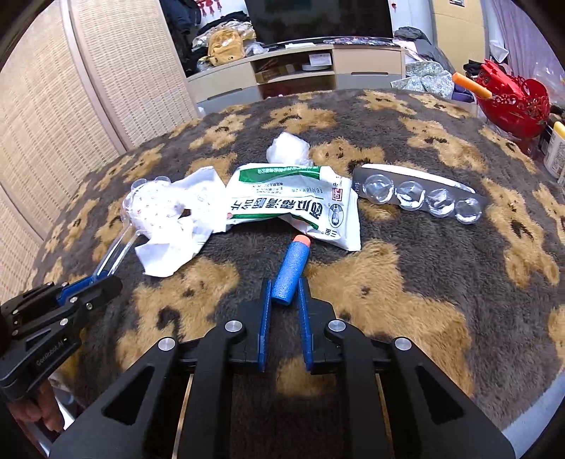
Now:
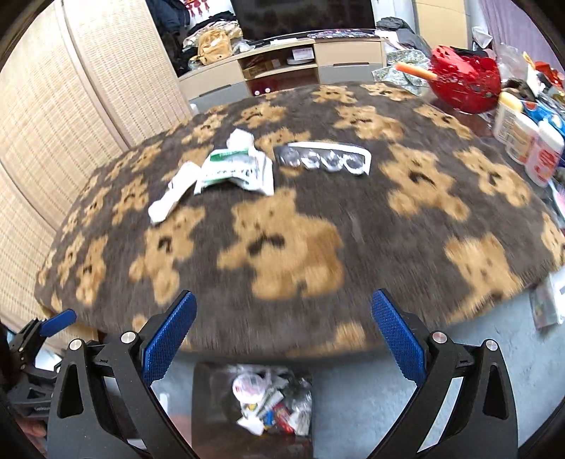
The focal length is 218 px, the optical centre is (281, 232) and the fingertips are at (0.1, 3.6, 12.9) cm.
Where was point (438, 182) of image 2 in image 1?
[534, 234]
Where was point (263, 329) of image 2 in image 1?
out of view
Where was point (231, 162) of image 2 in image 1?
[281, 187]
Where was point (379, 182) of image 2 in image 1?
[492, 237]
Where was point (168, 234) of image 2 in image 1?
[174, 304]
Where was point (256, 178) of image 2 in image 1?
[332, 222]
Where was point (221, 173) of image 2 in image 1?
[266, 205]
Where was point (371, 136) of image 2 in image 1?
[457, 164]
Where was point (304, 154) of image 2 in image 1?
[401, 186]
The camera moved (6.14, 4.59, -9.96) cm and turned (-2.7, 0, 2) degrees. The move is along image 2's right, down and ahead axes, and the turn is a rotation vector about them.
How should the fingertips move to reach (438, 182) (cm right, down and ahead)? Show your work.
In image 1: (534, 234)
Lens distortion: too large to triangulate
Depth by eye: about 19.3 cm
Right of the camera: about 17.5 cm
Down from the camera: about -5.6 cm
From the fingertips = (right, down, depth) - fingertips = (17.5, -5.6, 19.3) - (0.1, 3.6, 12.9) = (17.4, -9.2, 6.4) cm
If I closed now, would that point be between the fingertips? no
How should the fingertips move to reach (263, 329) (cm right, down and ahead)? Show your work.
In image 1: out of view, so can't triangulate
Depth by eye: about 15.5 cm
Right of the camera: about -1.4 cm
Down from the camera: about 7.5 cm
From the fingertips = (right, down, depth) - fingertips = (-1.4, 7.5, 15.5) - (0.1, 3.6, 12.9) = (-1.5, 3.9, 2.6) cm
If I closed now, would that point be between the fingertips? no
